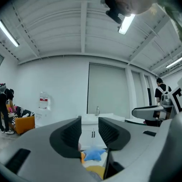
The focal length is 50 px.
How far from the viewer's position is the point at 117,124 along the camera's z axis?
0.240ft

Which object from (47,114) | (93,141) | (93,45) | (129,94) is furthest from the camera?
(129,94)

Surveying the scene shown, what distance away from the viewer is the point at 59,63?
5.042 feet

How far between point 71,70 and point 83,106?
1125 millimetres

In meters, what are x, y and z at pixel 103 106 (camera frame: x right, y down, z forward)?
(0.372, 0.457, 1.518)

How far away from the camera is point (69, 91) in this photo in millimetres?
1389

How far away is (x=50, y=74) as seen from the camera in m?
1.425

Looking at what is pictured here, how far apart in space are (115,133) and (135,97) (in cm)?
219.6

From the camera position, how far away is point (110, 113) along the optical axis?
1501 millimetres

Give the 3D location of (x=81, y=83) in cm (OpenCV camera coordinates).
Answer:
(-25.4, -20.5, 148.1)

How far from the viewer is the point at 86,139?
2.457 feet

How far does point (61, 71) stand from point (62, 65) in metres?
0.233

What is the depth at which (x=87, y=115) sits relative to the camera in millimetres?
1266

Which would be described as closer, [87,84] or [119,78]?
[87,84]

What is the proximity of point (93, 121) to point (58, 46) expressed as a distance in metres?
2.369

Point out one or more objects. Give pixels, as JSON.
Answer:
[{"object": "blue star cushion", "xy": [94, 154]}]

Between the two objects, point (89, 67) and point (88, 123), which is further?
point (89, 67)

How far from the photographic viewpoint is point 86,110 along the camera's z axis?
1.337 m
